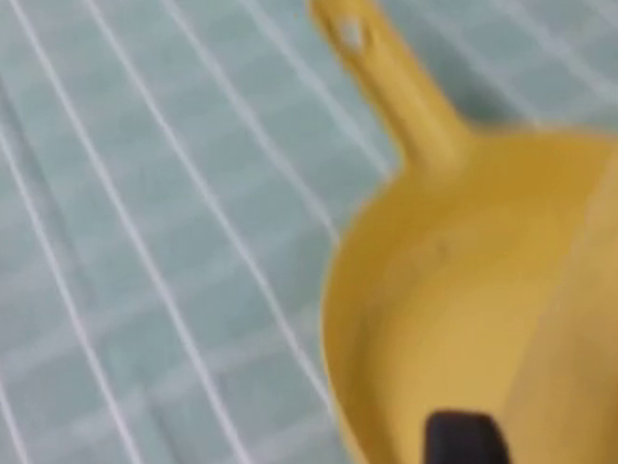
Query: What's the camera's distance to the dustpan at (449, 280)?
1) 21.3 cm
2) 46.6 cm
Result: 2
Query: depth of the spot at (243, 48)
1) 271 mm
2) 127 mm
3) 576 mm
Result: 3
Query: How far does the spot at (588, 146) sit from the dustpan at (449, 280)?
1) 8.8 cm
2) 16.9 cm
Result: 1
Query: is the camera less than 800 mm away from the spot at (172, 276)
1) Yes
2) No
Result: 1
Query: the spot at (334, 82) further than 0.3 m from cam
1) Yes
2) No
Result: 1
